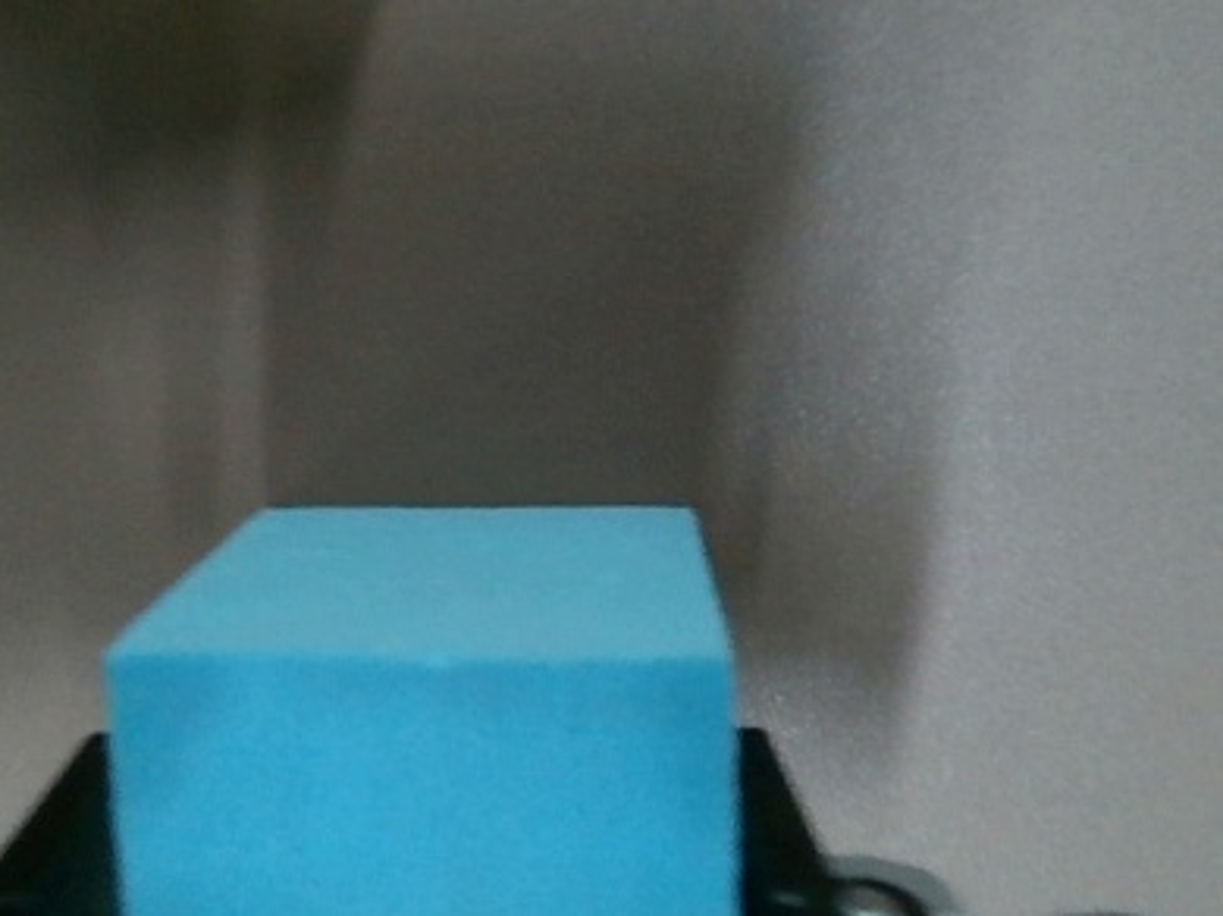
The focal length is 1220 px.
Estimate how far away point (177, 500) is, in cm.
17.1
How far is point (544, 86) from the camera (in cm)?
16.1
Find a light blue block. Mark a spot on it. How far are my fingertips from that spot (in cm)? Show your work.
Where the fingertips would meet: pixel (429, 773), depth ≈ 16.4 cm
Light blue block: pixel (428, 798), depth ≈ 10.2 cm
Forward = object depth − fingertip depth = 10.2 − 16.4 = -6.2 cm
Right of the fingertips ≈ 0.4 cm
Down from the fingertips ≈ -2.0 cm
Total distance = √(forward² + right² + down²) = √((-6.2)² + 0.4² + (-2.0)²) = 6.5 cm
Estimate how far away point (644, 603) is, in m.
0.120
